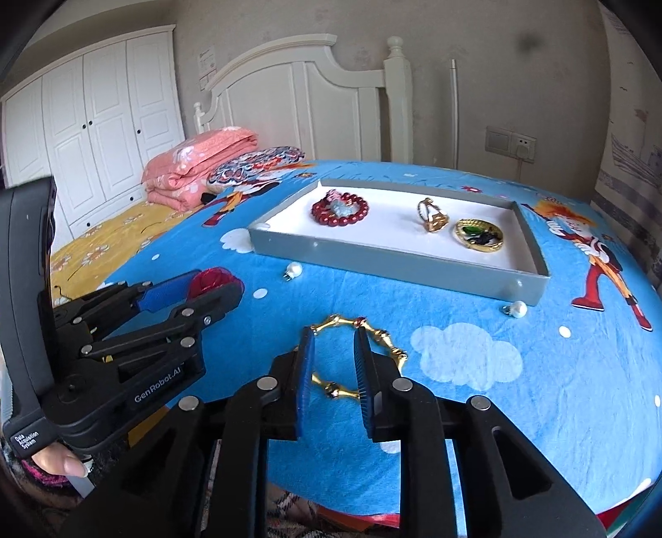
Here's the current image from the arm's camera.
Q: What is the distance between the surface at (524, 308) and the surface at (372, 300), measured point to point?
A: around 126 mm
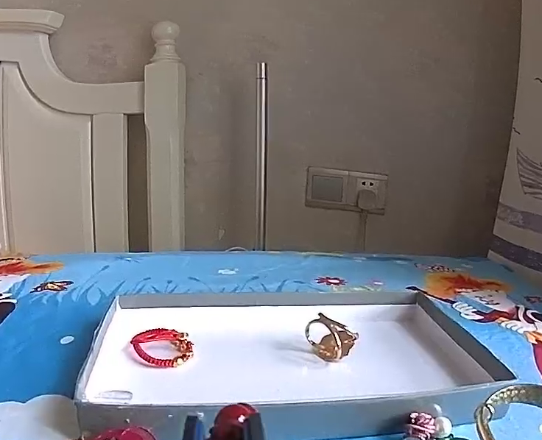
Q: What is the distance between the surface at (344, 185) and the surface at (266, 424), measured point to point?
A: around 785 mm
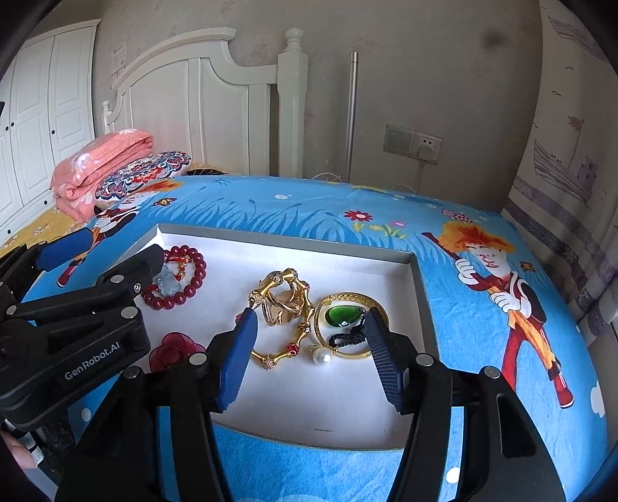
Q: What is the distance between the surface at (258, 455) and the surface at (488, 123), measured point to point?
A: around 842 mm
